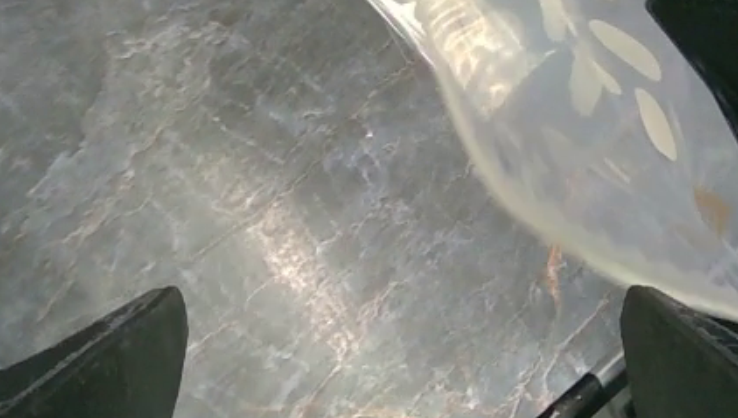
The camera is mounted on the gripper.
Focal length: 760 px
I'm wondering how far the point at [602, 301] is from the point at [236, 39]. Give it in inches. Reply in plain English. The 3D distance between the point at [236, 39] and the point at [602, 301] comes to 9.9 in.
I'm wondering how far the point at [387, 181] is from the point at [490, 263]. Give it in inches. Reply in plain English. The 3D distance between the point at [490, 263] and the point at [387, 181] comes to 3.0 in.
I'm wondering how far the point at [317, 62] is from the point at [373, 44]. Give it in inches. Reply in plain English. The 3D distance between the point at [373, 44] and the point at [317, 62] comes to 1.1 in.
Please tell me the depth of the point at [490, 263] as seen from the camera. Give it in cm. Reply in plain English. The estimated depth of the point at [490, 263] from the camera is 38.5 cm.
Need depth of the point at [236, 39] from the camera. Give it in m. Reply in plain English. The point at [236, 39] has a depth from the camera of 0.308 m.
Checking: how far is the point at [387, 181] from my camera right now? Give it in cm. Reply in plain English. The point at [387, 181] appears at a camera distance of 35.0 cm.
